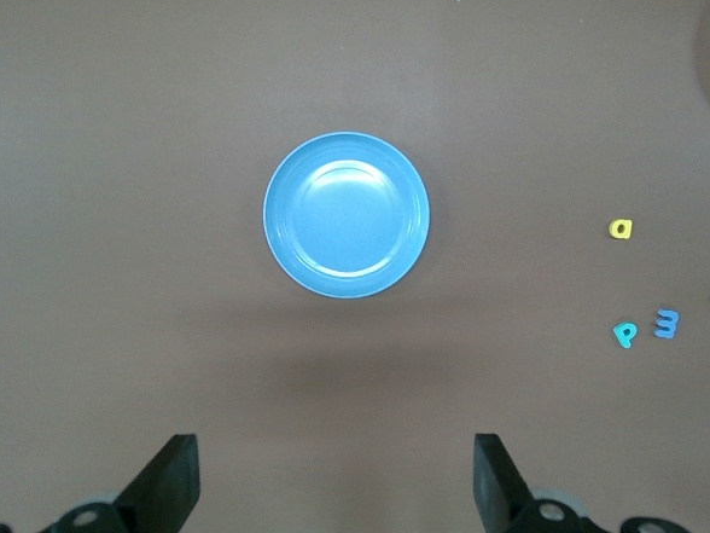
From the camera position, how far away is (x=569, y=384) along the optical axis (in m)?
0.61

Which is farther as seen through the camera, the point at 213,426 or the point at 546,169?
the point at 213,426

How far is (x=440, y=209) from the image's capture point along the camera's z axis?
578 millimetres

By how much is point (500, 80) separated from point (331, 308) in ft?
1.14

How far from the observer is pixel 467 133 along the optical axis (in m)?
0.56

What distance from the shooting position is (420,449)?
0.63m

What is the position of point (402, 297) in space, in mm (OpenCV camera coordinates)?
(61, 40, 595)

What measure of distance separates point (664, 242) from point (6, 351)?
856 millimetres

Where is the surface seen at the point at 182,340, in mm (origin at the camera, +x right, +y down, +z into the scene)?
(-221, 95, 605)

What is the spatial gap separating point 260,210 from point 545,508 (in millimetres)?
515

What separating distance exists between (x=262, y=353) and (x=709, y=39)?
2.192ft

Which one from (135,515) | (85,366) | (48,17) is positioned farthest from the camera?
(85,366)

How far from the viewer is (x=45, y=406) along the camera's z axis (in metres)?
0.62

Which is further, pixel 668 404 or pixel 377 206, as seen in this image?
pixel 668 404

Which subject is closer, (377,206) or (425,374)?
(377,206)

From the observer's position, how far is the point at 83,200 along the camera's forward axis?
1.893ft

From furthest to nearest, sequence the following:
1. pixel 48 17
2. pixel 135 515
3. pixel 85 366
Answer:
pixel 85 366
pixel 48 17
pixel 135 515

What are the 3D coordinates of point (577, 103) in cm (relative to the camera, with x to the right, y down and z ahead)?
(27.1, -19.8, 55.8)

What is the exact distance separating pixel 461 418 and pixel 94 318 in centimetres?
49.4

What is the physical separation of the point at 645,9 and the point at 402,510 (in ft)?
2.32

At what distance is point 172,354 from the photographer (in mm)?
608

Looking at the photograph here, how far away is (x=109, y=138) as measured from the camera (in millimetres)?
566

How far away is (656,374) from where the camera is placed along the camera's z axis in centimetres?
61.2
